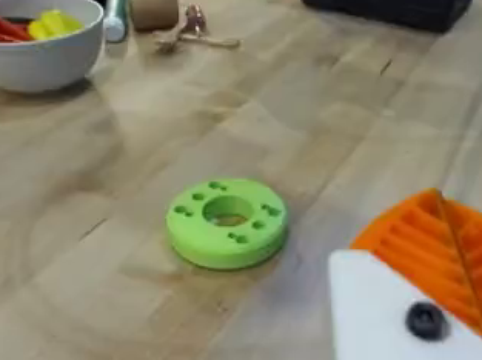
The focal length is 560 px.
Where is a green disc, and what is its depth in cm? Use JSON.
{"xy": [225, 214], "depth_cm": 43.6}
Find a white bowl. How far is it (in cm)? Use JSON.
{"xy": [34, 66], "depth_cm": 54.6}
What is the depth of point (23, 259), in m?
0.397
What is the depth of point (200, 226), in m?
0.399
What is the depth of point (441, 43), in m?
0.748
